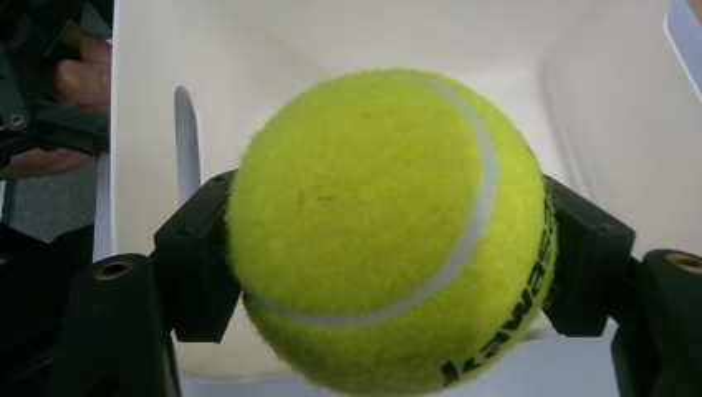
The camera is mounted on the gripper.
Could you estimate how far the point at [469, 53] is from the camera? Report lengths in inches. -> 10.3 in
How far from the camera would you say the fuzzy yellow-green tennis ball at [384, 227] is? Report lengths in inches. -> 2.4 in
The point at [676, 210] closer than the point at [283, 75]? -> yes
